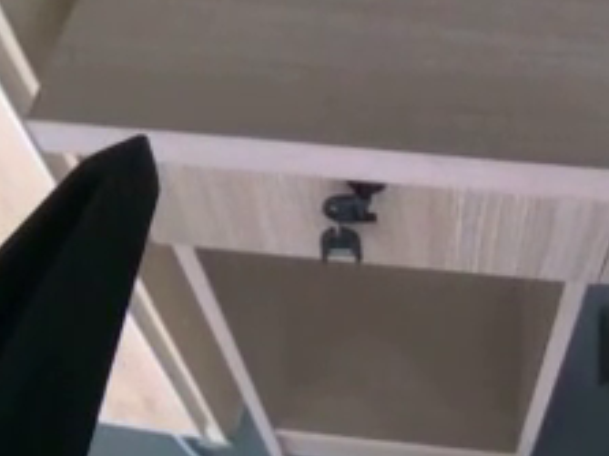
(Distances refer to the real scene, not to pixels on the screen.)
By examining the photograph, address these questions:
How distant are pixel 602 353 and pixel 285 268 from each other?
1.409 ft

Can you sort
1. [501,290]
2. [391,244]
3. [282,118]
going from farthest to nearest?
[501,290] > [391,244] > [282,118]

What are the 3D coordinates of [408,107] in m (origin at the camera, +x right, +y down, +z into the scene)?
(0.053, -0.060, 0.464)

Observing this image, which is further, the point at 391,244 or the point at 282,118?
the point at 391,244

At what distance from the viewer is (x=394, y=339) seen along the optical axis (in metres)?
1.025

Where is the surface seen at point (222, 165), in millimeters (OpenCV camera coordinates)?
(-42, -32, 481)

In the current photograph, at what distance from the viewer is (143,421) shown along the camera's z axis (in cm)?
101.8

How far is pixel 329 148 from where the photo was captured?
1.492ft

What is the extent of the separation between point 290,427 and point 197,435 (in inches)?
4.27

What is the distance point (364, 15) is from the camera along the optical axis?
19.78 inches

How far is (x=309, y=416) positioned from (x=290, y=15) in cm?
58.0

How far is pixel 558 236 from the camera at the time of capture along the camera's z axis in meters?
0.518

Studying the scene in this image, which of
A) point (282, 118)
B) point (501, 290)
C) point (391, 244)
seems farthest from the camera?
point (501, 290)

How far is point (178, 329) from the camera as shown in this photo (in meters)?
0.853

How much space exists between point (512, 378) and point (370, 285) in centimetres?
19.6

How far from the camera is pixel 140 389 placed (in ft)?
3.037

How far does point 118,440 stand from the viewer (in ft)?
3.704

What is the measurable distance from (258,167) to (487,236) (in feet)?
0.473

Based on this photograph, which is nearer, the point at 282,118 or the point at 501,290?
the point at 282,118

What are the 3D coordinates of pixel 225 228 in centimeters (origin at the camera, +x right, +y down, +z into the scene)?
(-4.7, 0.1, 56.6)

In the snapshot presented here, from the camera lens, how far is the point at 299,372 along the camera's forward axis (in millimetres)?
1014

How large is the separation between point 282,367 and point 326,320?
86 mm
